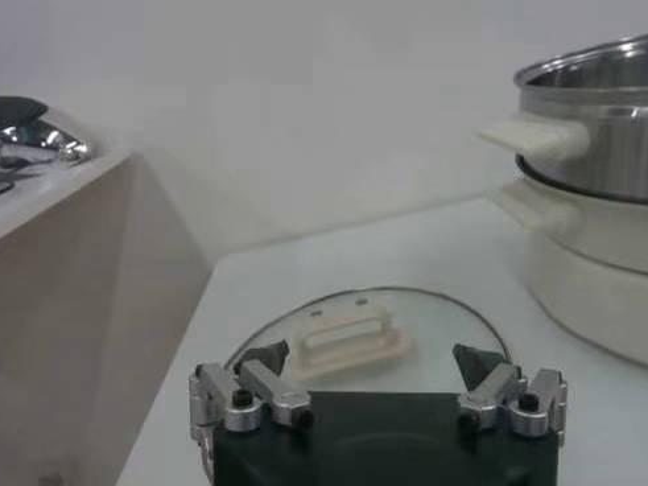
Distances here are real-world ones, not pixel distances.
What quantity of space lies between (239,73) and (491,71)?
0.365 meters

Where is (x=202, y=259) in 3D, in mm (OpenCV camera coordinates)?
(-203, 28, 749)

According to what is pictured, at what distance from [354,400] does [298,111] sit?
0.550 metres

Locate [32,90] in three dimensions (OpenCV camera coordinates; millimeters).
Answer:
(-411, -215, 643)

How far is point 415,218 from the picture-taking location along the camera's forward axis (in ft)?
2.227

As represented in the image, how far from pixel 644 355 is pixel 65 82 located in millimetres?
758

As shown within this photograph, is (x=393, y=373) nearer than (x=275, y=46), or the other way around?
(x=393, y=373)

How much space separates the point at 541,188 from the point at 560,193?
20mm

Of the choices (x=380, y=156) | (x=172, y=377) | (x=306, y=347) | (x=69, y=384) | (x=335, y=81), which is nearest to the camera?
(x=306, y=347)

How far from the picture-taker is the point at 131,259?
75.0 cm

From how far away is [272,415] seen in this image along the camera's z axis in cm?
15.2

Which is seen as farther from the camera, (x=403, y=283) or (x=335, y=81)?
(x=335, y=81)

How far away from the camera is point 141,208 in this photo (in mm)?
713

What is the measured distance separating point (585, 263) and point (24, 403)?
3.290 ft

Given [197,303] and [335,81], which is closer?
[335,81]

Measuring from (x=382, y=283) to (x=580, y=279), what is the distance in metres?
0.239

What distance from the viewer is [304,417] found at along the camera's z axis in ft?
0.488

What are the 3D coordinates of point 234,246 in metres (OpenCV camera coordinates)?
(-0.148, 0.006, 0.738)

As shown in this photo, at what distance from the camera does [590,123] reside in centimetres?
27.4

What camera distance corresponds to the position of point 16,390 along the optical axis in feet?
2.839

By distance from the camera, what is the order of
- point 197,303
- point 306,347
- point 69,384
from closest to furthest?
point 306,347 < point 197,303 < point 69,384

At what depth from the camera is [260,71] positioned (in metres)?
0.626

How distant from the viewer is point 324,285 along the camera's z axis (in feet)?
1.854
